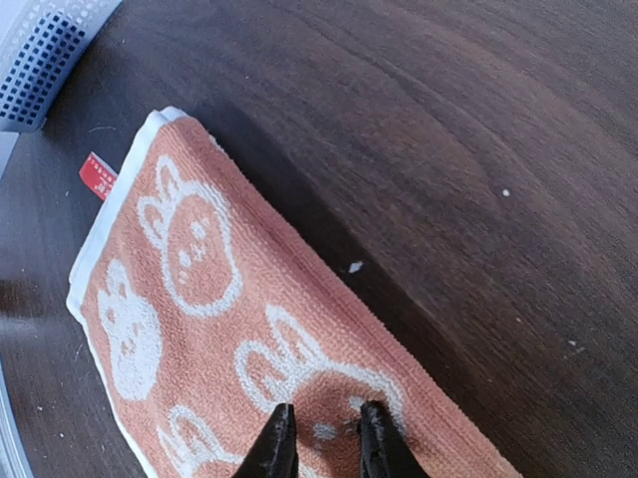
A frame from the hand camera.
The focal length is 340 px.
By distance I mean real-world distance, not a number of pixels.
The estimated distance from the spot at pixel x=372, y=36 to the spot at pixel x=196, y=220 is 10.3 centimeters.
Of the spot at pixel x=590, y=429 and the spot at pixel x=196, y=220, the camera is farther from the spot at pixel x=196, y=220.
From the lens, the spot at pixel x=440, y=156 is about 10.4 centimeters away.
